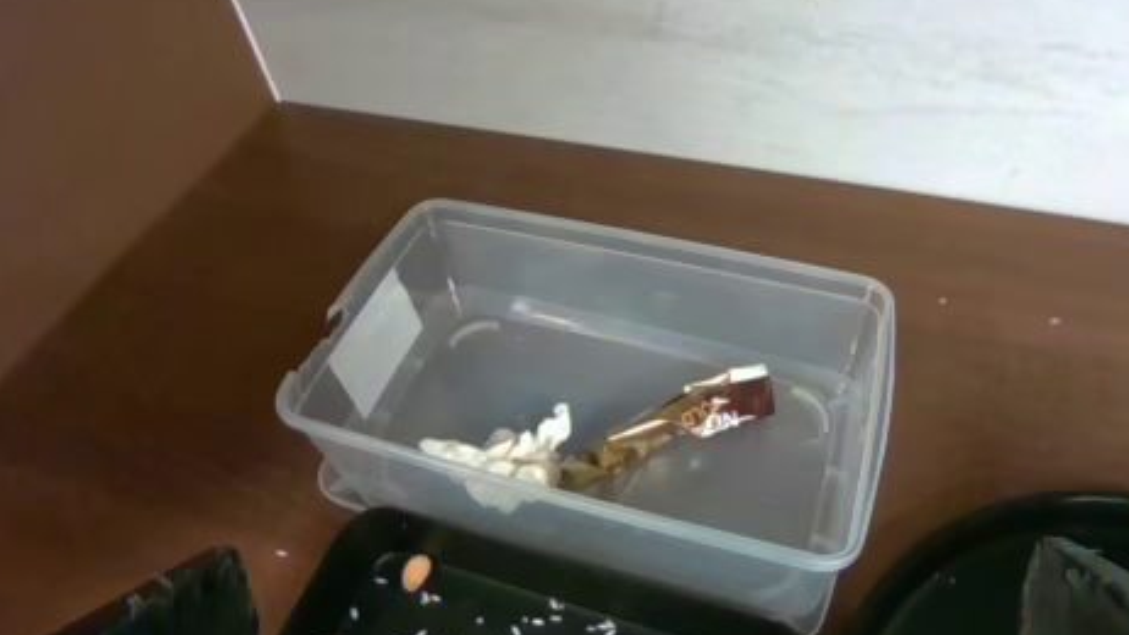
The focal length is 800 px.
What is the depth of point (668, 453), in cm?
50.9
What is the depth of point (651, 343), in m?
0.563
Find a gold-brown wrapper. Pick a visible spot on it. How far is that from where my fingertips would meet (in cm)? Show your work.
Where the fingertips would meet: pixel (636, 588), depth ≈ 9.5 cm
Gold-brown wrapper: pixel (722, 401), depth ≈ 49.9 cm
Forward = object depth − fingertip depth = 49.9 − 9.5 = 40.4 cm
Right of the fingertips ≈ 5.0 cm
Down from the fingertips ≈ 2.6 cm
Distance = √(forward² + right² + down²) = √(40.4² + 5.0² + 2.6²) = 40.8 cm
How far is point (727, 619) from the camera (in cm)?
41.6
